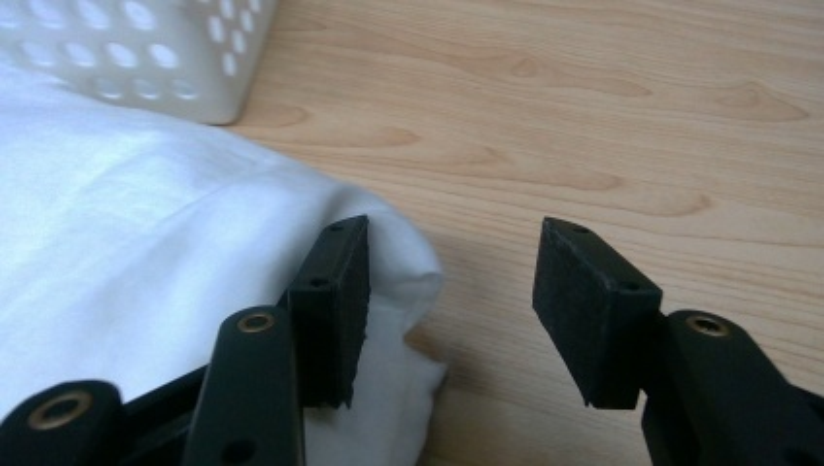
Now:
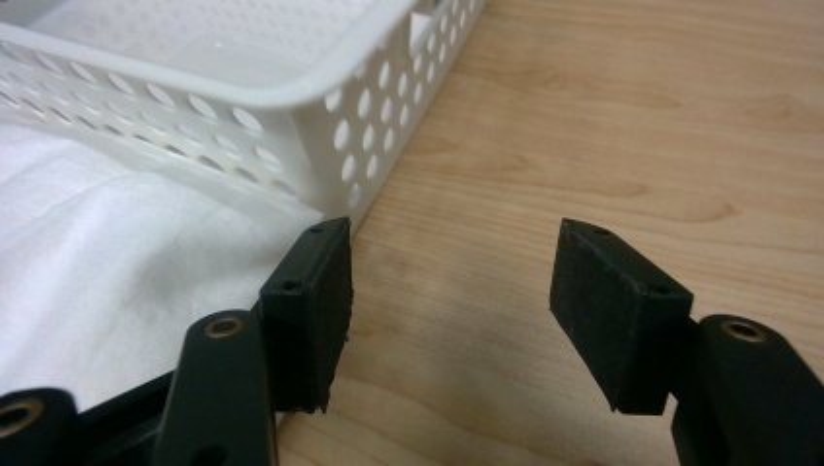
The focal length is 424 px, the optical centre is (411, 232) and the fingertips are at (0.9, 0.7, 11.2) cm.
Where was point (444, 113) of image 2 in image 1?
[404, 102]
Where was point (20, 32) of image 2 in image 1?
out of view
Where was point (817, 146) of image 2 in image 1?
[786, 135]
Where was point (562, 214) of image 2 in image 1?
[536, 210]
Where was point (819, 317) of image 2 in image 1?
[799, 313]
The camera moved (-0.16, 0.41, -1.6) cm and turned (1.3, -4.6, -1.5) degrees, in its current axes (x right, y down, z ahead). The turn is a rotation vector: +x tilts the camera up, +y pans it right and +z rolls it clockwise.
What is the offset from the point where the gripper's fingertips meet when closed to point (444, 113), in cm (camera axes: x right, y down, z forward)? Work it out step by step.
In image 1: (404, 102)
Lens distortion: small
With the camera's turn undone = (404, 102) rotated by (-1.3, 4.6, 1.5) degrees = (441, 112)
Parallax in x = 441 - 444 = -3 px, too small to triangulate
Depth ~ 20.8 cm
Right of the camera = (x - centre x) * depth / focal length = (444 - 411) * 20.8 / 424 = 1.6 cm
Down from the camera = (y - centre y) * depth / focal length = (113 - 232) * 20.8 / 424 = -5.8 cm
Offset = (right, down, depth) - fingertips = (1.6, -5.8, 20.8) - (0.9, 0.7, 11.2) = (0.7, -6.5, 9.6) cm
If I closed now, would that point be between the fingertips? no
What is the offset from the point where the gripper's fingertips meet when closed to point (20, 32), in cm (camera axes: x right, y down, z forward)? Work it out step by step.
In image 1: out of view, so can't triangulate
Depth ~ 12.2 cm
Right of the camera = (x - centre x) * depth / focal length = (20 - 411) * 12.2 / 424 = -11.3 cm
Down from the camera = (y - centre y) * depth / focal length = (32 - 232) * 12.2 / 424 = -5.8 cm
Offset = (right, down, depth) - fingertips = (-11.3, -5.8, 12.2) - (0.9, 0.7, 11.2) = (-12.2, -6.5, 1.0) cm
If I closed now, would that point be between the fingertips? no
